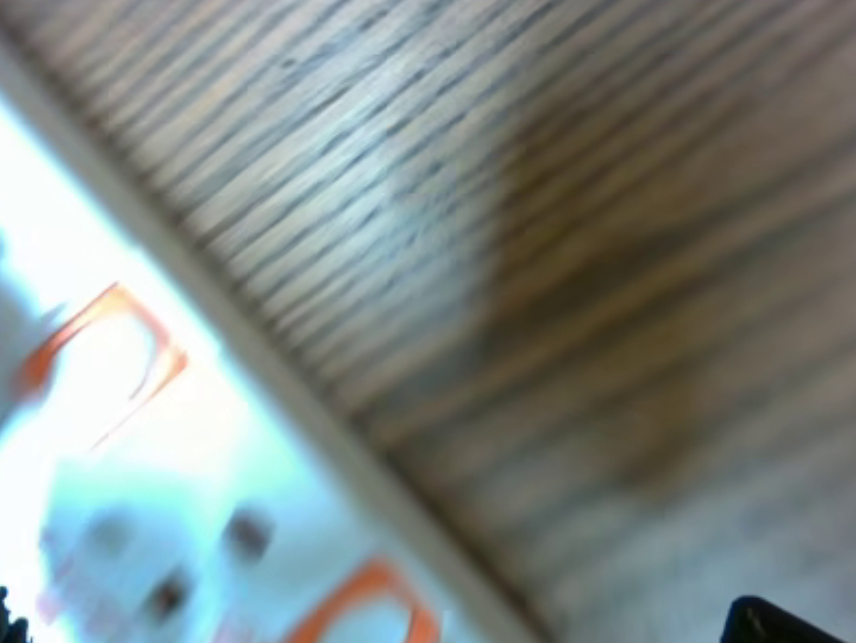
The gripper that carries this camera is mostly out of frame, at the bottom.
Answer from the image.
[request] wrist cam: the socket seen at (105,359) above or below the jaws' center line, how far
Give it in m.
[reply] up by 0.032 m
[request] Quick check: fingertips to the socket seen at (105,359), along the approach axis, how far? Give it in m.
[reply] about 0.018 m
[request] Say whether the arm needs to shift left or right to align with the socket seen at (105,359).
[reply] left
